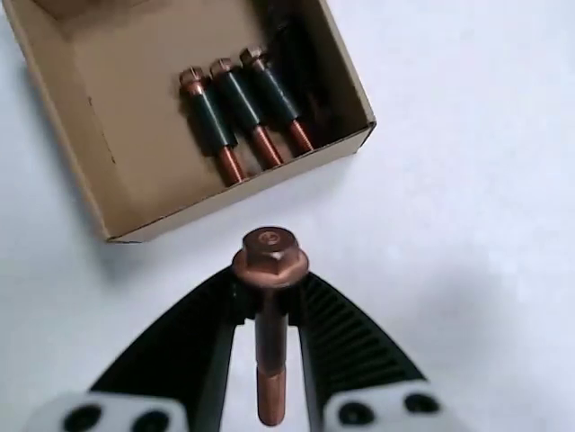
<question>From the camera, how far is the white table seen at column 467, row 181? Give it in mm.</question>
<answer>252 millimetres</answer>
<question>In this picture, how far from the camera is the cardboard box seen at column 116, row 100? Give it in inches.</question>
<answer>10.2 inches</answer>
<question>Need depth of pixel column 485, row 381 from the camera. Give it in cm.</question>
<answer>24.6 centimetres</answer>
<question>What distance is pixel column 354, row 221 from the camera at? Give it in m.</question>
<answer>0.253 metres</answer>
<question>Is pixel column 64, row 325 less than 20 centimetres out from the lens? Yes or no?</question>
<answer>no</answer>
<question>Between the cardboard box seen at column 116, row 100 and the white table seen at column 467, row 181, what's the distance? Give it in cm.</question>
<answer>22.7 centimetres</answer>
